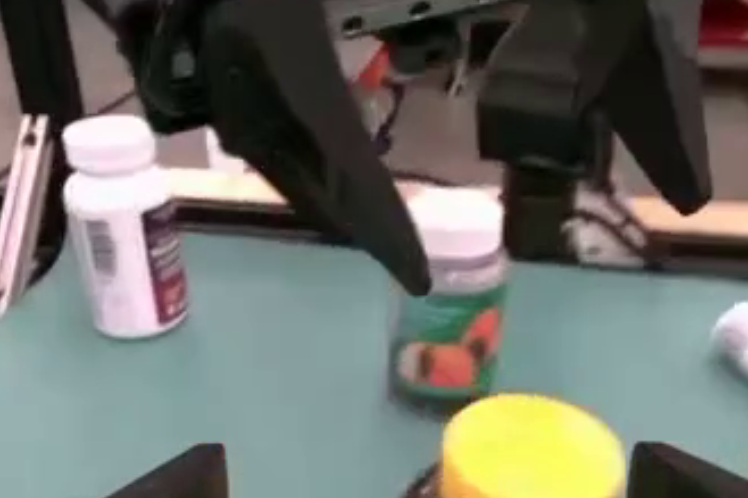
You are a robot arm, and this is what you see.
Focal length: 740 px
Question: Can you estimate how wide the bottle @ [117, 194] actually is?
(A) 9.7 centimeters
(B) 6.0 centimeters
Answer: B

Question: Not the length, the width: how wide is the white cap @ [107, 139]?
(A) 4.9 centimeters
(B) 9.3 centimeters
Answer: A

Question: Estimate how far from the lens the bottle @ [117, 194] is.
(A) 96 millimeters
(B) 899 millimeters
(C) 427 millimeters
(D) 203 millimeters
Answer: C

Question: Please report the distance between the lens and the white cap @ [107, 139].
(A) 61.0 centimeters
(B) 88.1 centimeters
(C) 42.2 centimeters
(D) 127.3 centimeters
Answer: C

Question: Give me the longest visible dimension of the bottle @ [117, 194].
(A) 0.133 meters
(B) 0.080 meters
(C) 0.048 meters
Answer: A

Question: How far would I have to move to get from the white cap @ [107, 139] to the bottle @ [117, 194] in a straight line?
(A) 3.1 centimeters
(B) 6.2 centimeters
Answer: A

